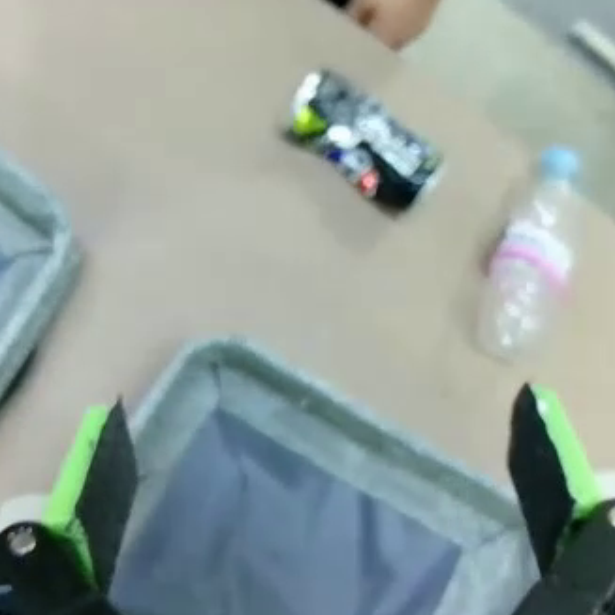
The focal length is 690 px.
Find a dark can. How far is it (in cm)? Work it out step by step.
Position in the image: (365, 140)
Edges: (295, 92), (425, 190)
Size in the image = sqrt((425 - 295)**2 + (190 - 92)**2) = 163 px
True size ~ 11.0 cm
Depth = focal length * true size / size in the image = 690 * 11.0 / 163 = 46.6 cm
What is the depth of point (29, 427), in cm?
39.1
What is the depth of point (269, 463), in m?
0.42
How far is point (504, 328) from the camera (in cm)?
46.6
